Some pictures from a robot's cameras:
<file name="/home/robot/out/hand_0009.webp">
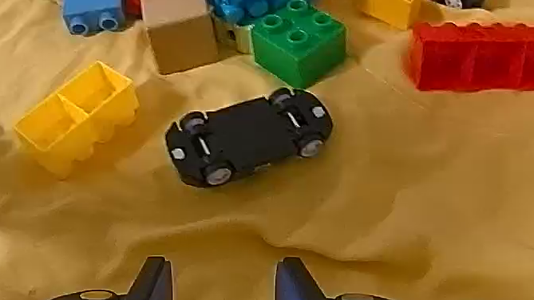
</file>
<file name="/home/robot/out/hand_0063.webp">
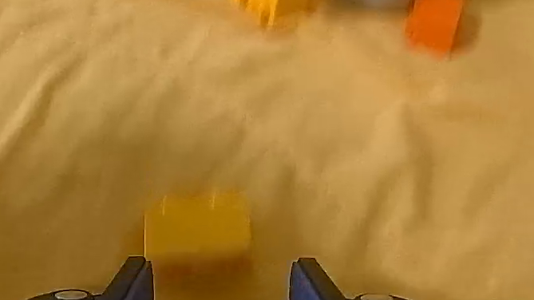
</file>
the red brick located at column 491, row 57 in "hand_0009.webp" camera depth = 23.8 centimeters
